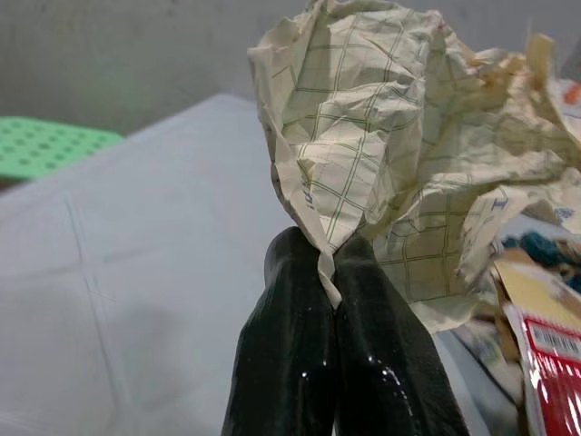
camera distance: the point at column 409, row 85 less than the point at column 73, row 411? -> Yes
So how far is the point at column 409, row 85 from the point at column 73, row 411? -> A straight line from the point at column 409, row 85 to the point at column 73, row 411 would be 18.7 cm long.
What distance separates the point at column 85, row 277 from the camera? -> From the lens, the point at column 85, row 277 is about 22.5 cm away.
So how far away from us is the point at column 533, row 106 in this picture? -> The camera is separated from the point at column 533, row 106 by 12.9 cm.
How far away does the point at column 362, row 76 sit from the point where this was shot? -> The camera sees the point at column 362, row 76 at a depth of 11.9 cm.
